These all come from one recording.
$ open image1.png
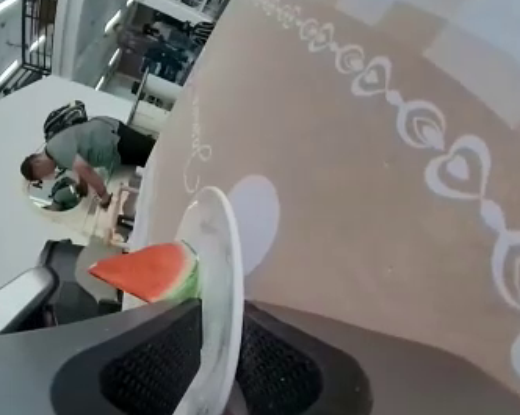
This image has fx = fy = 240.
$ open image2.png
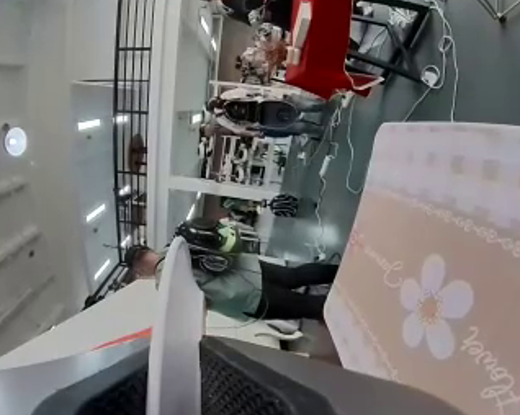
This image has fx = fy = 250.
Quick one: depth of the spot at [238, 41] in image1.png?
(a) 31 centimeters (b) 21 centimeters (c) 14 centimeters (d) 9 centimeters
b
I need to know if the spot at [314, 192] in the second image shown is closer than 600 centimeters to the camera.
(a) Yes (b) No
a
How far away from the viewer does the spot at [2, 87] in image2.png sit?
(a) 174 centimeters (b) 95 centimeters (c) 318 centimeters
c
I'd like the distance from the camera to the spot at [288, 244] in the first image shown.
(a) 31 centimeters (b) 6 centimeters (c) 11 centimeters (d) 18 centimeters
c
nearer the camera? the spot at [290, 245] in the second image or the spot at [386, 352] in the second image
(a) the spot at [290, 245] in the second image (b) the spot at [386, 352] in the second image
b
